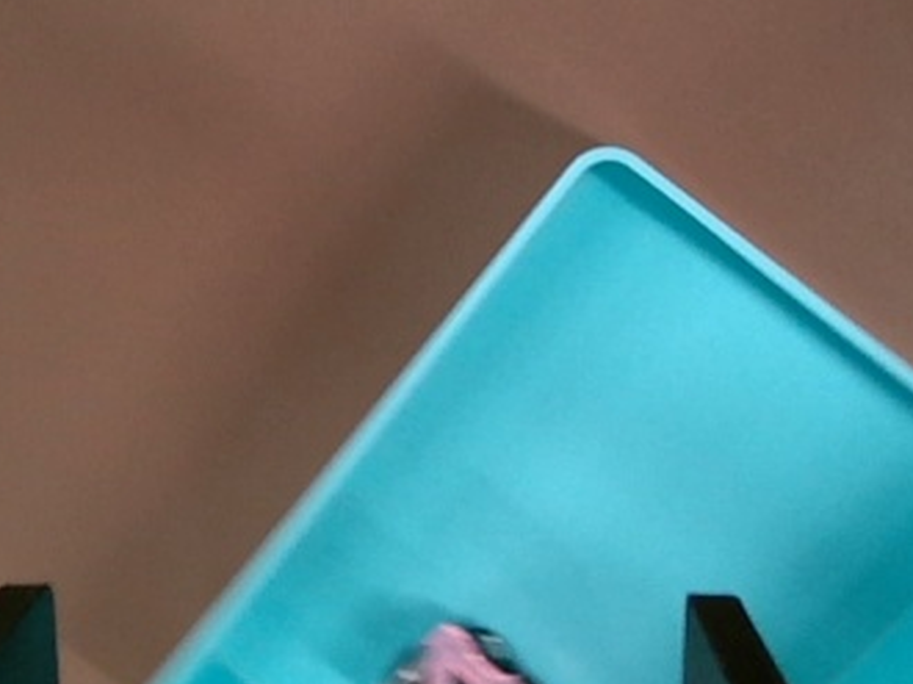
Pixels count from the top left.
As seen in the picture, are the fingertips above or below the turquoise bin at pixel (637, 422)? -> below
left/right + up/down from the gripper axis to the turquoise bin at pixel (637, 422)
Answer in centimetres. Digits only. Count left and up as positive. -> (-9.3, -5.6)
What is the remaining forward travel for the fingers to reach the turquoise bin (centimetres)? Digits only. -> 28.1
